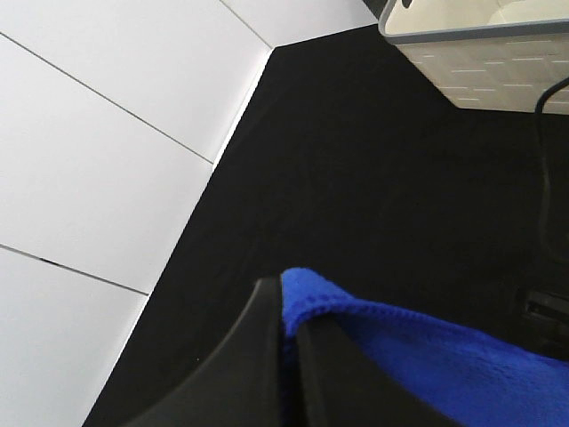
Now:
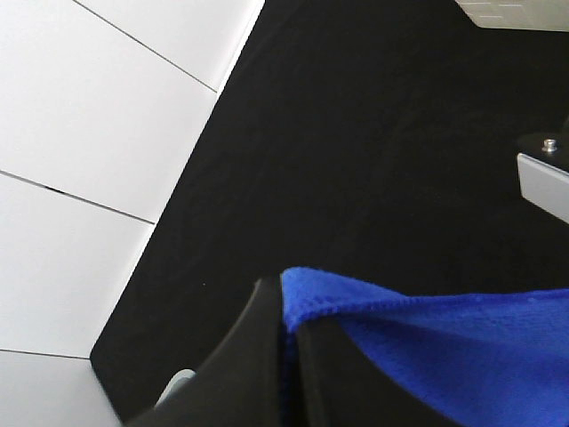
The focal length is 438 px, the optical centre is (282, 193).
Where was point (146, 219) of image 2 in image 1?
[138, 289]
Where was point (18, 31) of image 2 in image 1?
[24, 111]
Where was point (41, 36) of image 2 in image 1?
[46, 115]
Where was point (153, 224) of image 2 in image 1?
[146, 295]
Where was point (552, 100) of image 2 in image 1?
[530, 175]
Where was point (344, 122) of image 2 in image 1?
[335, 193]
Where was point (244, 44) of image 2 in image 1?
[240, 120]
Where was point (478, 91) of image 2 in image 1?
[460, 166]
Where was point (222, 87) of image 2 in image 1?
[219, 157]
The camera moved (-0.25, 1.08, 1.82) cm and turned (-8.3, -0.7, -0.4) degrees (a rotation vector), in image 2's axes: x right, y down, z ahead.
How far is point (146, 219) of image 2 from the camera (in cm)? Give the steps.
In image 1: (138, 289)
Lens distortion: small
Corrected for the turn = (138, 289) rotated by (8.3, 0.7, 0.4) degrees = (146, 223)
Parallax in y = 223 - 219 = 4 px, too small to triangulate
Depth ≈ 102.6 cm
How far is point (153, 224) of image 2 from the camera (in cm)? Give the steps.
In image 1: (146, 295)
Lens distortion: small
Corrected for the turn = (146, 295) rotated by (8.3, 0.7, 0.4) degrees = (154, 229)
Parallax in y = 229 - 224 = 5 px, too small to triangulate
Depth ≈ 104.9 cm
